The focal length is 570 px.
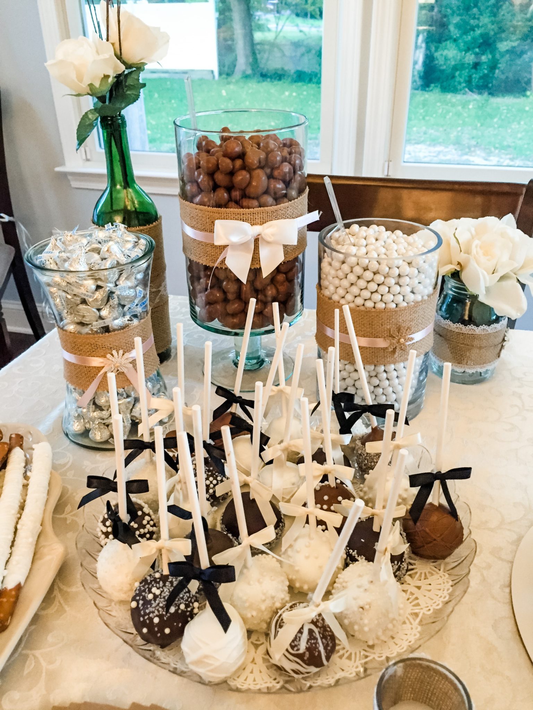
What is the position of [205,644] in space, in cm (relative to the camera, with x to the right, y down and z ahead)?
(-5, 22, 43)

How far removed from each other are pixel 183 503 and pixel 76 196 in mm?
1799

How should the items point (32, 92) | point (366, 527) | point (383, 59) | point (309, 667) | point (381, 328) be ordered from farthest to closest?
1. point (32, 92)
2. point (383, 59)
3. point (381, 328)
4. point (366, 527)
5. point (309, 667)

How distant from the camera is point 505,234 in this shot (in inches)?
31.0

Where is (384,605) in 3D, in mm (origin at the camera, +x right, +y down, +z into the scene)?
(94, 201, 453)

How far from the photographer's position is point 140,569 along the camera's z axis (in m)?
0.49

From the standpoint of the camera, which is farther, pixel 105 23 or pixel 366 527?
pixel 105 23

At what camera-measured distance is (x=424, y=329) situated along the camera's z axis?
755 millimetres

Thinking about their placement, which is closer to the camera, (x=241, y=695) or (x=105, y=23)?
(x=241, y=695)

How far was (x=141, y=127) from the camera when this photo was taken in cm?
196

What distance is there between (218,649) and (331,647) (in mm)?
88

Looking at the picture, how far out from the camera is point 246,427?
2.04ft

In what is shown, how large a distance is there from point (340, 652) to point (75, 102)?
6.29 ft

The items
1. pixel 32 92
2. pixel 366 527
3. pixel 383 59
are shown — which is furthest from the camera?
pixel 32 92

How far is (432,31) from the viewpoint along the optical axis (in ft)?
5.24

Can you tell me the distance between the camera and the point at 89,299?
2.17ft

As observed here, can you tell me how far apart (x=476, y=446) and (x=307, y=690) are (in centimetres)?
42

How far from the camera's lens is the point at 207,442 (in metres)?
0.61

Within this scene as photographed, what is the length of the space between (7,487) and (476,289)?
633 mm

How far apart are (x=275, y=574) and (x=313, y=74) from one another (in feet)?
5.33

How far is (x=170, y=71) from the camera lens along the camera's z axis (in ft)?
6.07

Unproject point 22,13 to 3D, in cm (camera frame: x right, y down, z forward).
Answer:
(-77, -108, 179)
